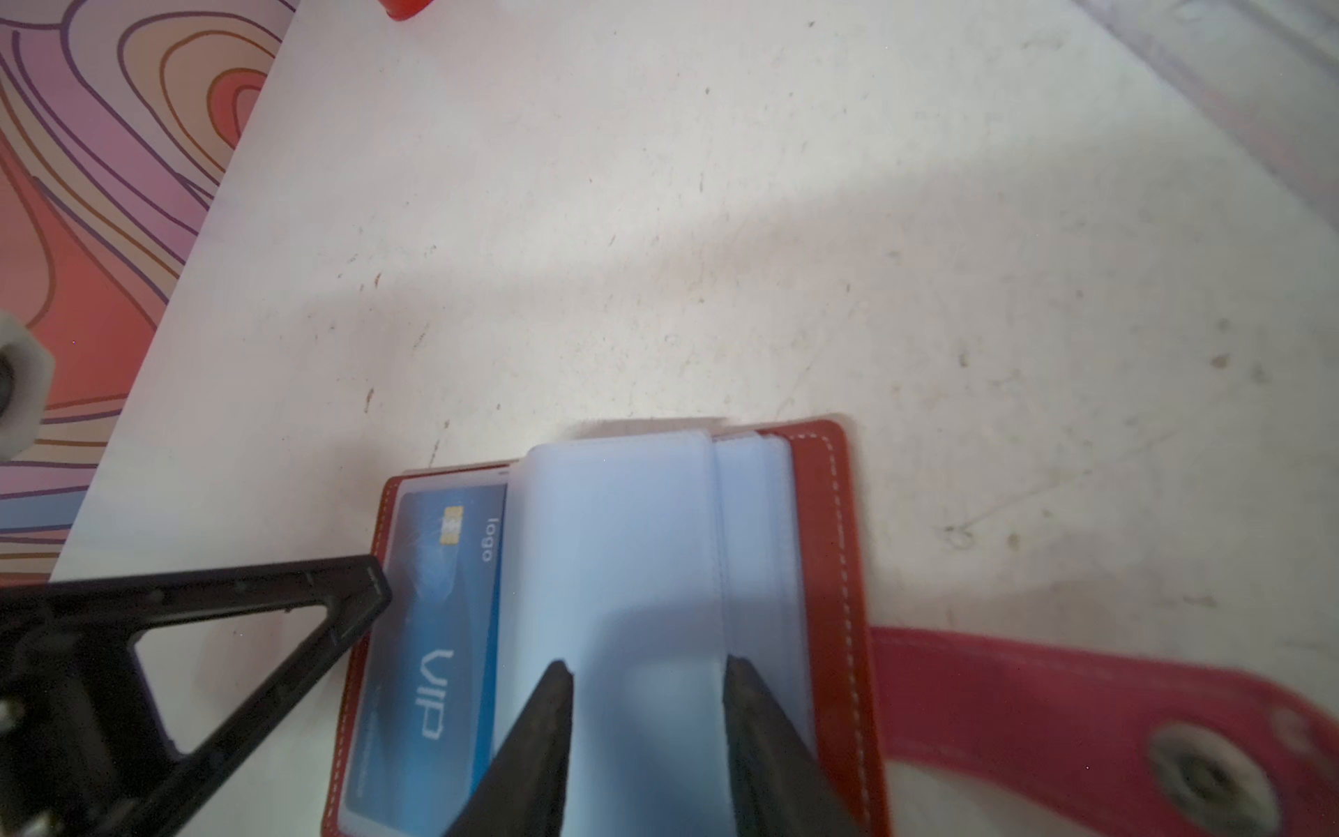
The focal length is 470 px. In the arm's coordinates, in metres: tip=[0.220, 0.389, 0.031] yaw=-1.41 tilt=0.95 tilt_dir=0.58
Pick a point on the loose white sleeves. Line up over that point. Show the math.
Loose white sleeves: pixel (616, 543)
Where the gripper would land: (638, 683)
Offset right in the image ≈ -0.004 m
Offset up in the image ≈ 0.026 m
Image right, in the arm's axes = (cos(yaw), sin(yaw)) = (cos(-1.41), sin(-1.41)) = (0.160, -0.987)
Image up, in the arm's axes = (-sin(yaw), cos(yaw)) = (0.987, 0.160)
Move = offset right × image right + offset up × image up = -0.004 × (0.160, -0.987) + 0.026 × (0.987, 0.160) = (0.025, 0.008) m
New position = tip + move = (0.220, 0.389) + (0.025, 0.008) = (0.245, 0.397) m
Length of the move = √(0.025² + 0.008²) = 0.026 m
Lined up before the move (within 0.02 m)? 0.026 ≥ 0.02, so no
